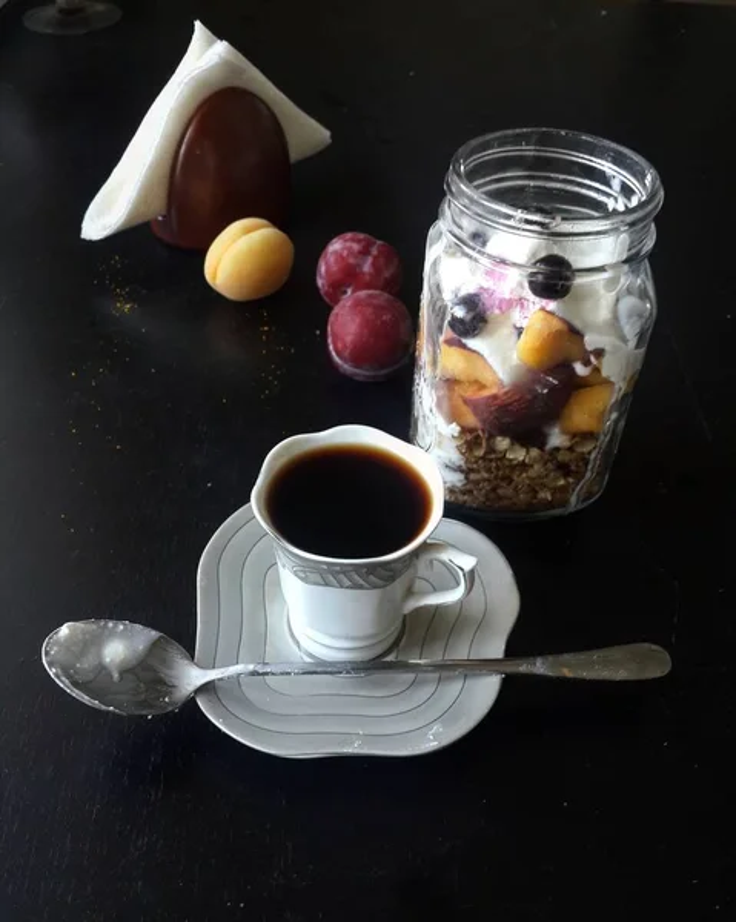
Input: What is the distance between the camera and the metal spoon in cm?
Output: 46.0
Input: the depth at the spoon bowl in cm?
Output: 46.1
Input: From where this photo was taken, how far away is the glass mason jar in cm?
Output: 48.1
